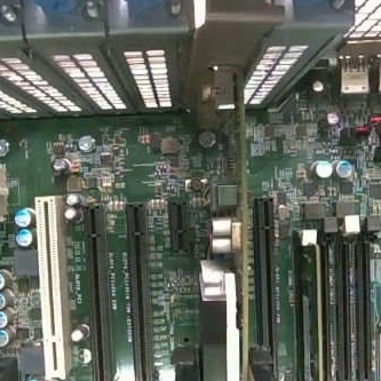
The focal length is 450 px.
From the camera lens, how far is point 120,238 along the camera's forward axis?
221mm

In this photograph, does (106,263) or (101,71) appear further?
(106,263)

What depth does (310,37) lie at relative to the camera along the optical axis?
12.0 centimetres

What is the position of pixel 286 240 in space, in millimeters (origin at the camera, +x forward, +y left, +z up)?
(222, -48, -25)

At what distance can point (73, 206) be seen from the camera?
217 millimetres

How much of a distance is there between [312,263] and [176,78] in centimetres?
11.0

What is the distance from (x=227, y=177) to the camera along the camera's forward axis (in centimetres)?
22.0

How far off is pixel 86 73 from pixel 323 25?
7.5cm

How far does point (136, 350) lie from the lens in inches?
8.65

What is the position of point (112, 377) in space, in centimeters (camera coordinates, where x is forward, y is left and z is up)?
(21.9, 3.9, -9.3)

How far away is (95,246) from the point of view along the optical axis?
8.64 inches

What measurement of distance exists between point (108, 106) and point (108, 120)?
2.1cm

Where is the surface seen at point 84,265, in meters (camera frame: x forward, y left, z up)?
(0.220, 0.051, -0.037)

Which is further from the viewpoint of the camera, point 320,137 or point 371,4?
point 320,137

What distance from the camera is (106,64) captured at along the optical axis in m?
0.138

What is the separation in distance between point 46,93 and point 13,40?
60mm

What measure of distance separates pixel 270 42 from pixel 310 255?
11.7cm

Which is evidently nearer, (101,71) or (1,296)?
(101,71)

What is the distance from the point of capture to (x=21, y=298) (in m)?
0.219

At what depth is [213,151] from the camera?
0.223 meters

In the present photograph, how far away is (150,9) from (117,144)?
0.378ft
